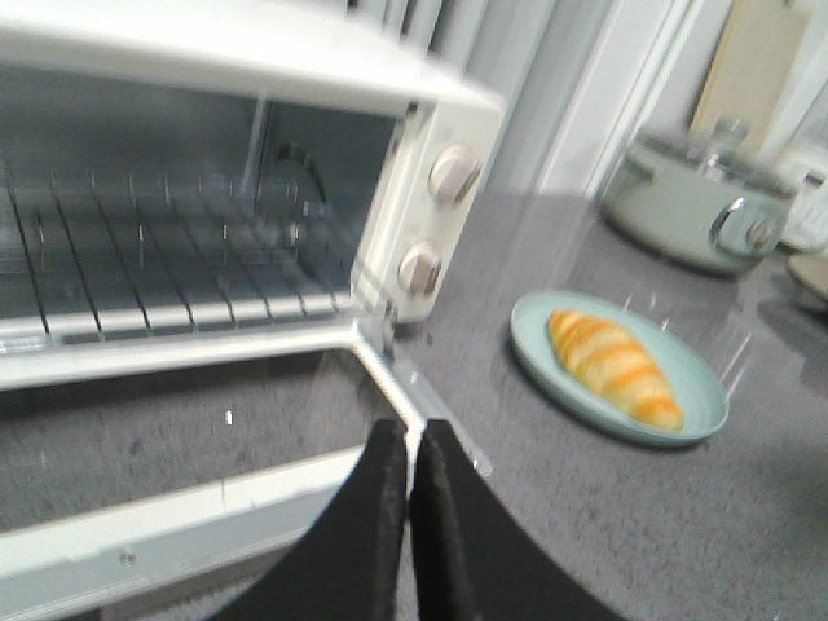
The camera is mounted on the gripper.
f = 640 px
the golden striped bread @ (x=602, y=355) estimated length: 14.3 centimetres
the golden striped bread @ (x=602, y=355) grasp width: 5.8 centimetres
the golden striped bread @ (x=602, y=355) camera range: 54.6 centimetres
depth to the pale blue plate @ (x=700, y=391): 59.7 centimetres
